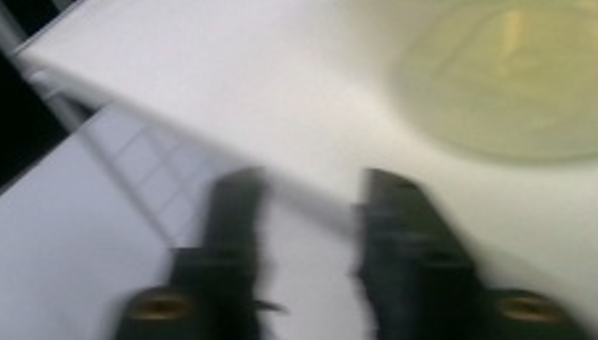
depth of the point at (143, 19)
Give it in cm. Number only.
23.0
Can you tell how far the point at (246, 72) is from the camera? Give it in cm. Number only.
18.8
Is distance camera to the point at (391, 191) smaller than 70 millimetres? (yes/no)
no
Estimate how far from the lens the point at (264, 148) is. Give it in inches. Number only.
6.4
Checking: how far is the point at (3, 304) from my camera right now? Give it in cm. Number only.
41.8
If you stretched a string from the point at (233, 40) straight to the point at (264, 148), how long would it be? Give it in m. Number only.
0.059
